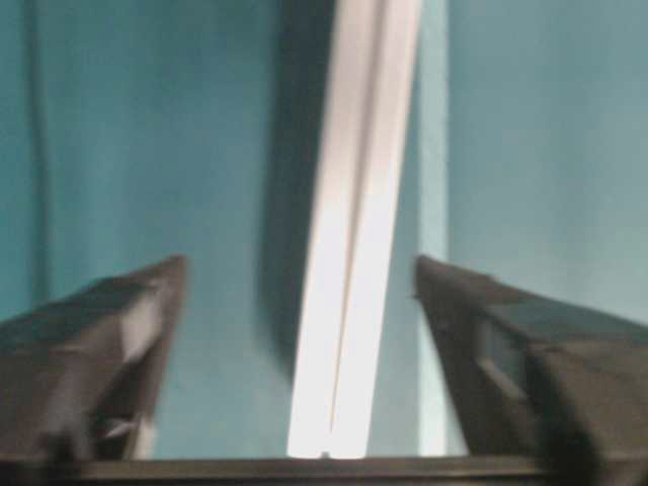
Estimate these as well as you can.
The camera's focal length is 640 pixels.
[request] What depth does the camera see the surface at (269, 319) at? No need to be exact. Use a full sentence.
[reply] From where the picture was taken, the surface at (269, 319) is about 12in away.
[request] Is there a rail in view? Reply YES or NO.
[reply] YES
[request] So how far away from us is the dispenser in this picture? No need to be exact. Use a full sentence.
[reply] I don't see the dispenser anywhere in the frame.
